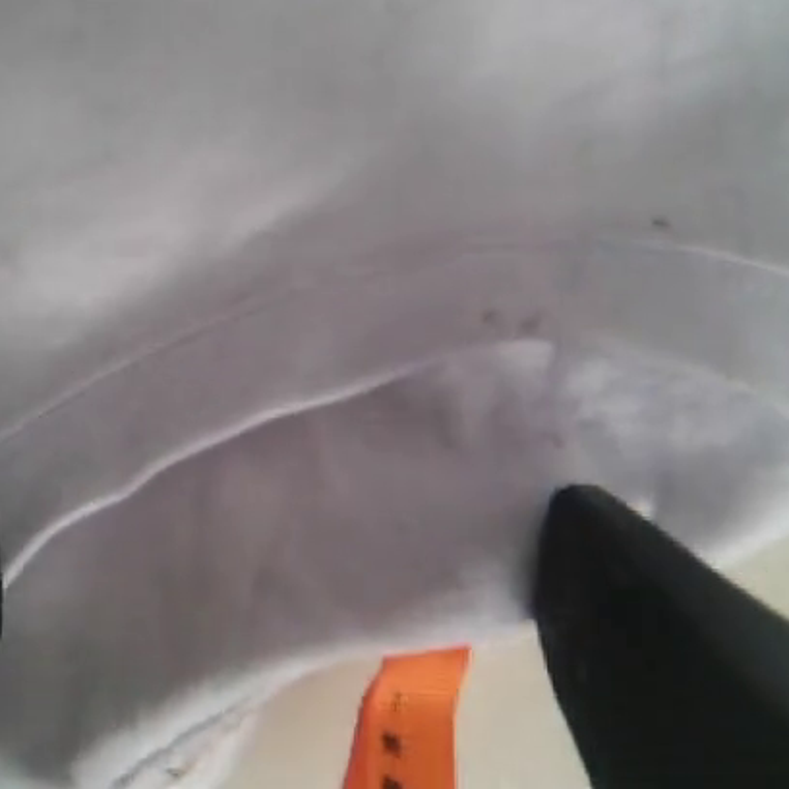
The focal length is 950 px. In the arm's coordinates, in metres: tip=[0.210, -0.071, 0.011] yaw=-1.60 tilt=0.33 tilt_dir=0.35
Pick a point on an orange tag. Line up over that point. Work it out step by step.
Orange tag: pixel (409, 712)
Spot straight below the gripper: (275, 507)
Error right in the picture ≈ 0.019 m
Error up in the picture ≈ -0.027 m
Picture right, in the arm's axes = (cos(yaw), sin(yaw)) = (cos(-1.60), sin(-1.60)) = (-0.029, -1.000)
Picture up, in the arm's axes = (-sin(yaw), cos(yaw)) = (1.000, -0.029)
Move = error right * picture right + error up * picture up = 0.019 * (-0.029, -1.000) + (-0.027) * (1.000, -0.029) = (-0.028, -0.018) m
Goal = tip + move = (0.210, -0.071) + (-0.028, -0.018) = (0.182, -0.089) m
Length of the move = sqrt((-0.028)^2 + (-0.018)^2) = 0.033 m
Already lined up (within 0.02 m)? 0.033 >= 0.02, so no
